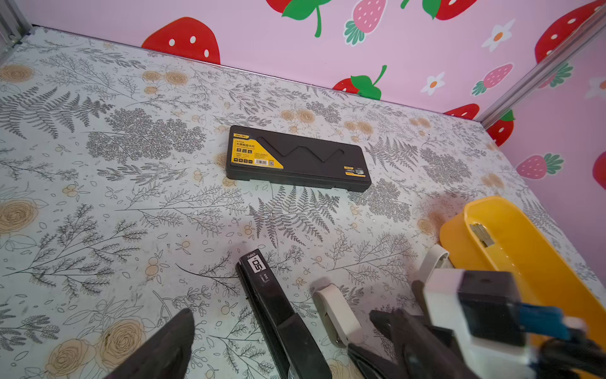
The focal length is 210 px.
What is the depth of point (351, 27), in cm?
46.7
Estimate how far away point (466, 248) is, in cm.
32.9
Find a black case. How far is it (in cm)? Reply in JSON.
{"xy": [318, 162], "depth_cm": 36.5}
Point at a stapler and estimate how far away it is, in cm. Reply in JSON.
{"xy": [300, 361], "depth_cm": 18.8}
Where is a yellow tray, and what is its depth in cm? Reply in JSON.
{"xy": [522, 253], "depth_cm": 37.8}
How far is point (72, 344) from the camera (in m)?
0.198
